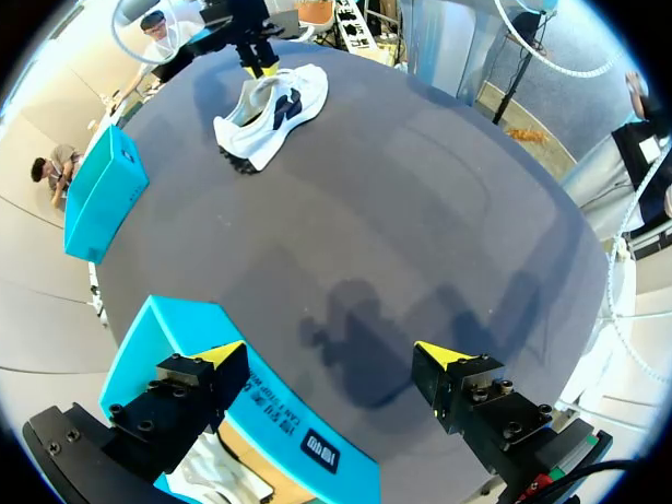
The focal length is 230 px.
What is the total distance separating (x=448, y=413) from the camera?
0.214 ft

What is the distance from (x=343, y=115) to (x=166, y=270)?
0.463 meters

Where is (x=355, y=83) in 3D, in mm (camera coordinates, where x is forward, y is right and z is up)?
(429, 47, 388)

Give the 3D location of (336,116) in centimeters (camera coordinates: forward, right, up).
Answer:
(40.3, 0.1, 26.9)

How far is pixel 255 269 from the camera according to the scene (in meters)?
0.339

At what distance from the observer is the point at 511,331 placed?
0.269 metres

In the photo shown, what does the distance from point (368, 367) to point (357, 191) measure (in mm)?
261

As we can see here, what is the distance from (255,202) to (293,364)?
0.266 m

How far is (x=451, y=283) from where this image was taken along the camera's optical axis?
301mm

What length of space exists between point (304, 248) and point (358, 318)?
0.420 feet

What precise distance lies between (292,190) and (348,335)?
0.790 feet

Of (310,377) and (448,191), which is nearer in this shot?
(310,377)

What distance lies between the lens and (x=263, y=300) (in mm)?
326

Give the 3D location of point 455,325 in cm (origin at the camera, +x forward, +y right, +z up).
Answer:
(28.6, 17.0, -10.3)

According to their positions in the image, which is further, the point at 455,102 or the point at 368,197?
the point at 455,102

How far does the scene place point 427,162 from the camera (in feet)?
1.164

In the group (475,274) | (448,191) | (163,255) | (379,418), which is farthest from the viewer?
(163,255)

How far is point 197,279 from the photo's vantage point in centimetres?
34.8

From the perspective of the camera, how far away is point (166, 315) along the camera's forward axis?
7.71 inches

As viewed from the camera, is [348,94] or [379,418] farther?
[348,94]

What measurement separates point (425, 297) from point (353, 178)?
21.4 cm

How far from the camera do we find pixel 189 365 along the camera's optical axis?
0.065 m

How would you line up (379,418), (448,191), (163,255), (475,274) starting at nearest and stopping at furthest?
(379,418) < (475,274) < (448,191) < (163,255)
